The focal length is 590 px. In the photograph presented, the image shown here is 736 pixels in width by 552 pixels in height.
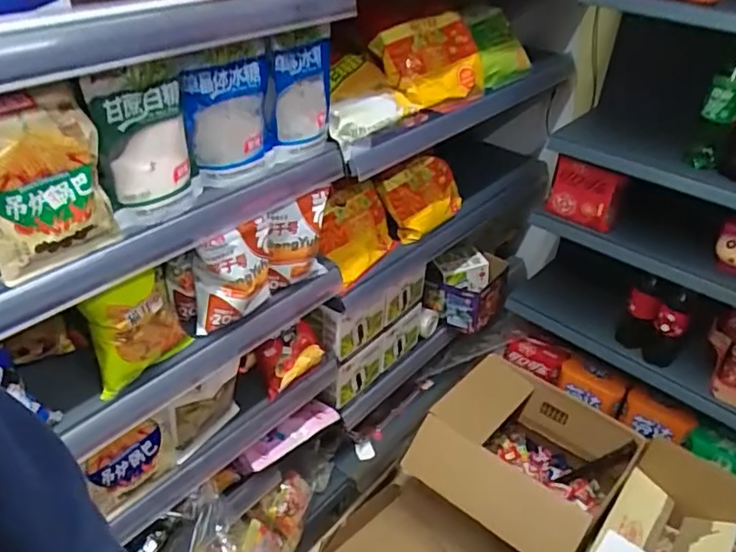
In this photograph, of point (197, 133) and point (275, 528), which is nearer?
point (197, 133)

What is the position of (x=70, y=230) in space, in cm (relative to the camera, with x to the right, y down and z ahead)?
(-32.9, -5.0, 65.3)

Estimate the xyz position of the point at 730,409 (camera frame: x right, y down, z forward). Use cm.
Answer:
(82.7, 30.4, 134.8)

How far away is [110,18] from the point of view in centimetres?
59.8

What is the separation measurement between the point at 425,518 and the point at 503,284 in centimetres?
65.4

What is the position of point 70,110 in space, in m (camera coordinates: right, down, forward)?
(-0.316, -0.175, 0.626)

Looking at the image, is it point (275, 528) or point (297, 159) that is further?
point (275, 528)

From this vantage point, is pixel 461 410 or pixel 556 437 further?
pixel 556 437

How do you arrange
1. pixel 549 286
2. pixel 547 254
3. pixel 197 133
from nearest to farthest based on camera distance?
pixel 197 133, pixel 549 286, pixel 547 254

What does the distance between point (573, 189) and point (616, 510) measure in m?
0.753

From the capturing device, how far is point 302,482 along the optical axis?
1.328 m

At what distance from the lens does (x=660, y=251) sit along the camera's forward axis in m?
1.315

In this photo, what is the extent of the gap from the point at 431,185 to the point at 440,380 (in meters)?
0.597

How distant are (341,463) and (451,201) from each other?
705 mm

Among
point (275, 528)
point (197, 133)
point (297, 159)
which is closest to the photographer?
point (197, 133)

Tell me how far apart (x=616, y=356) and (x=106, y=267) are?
1266 millimetres

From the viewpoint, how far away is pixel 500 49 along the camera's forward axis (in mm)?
1352

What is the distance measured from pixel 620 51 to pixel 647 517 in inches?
44.45

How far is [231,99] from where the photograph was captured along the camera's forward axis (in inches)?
30.83

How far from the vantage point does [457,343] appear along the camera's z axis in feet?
5.753

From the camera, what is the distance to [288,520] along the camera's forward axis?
1.270 meters

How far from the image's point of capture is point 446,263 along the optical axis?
155.9 centimetres

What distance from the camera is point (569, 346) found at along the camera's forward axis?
1605mm
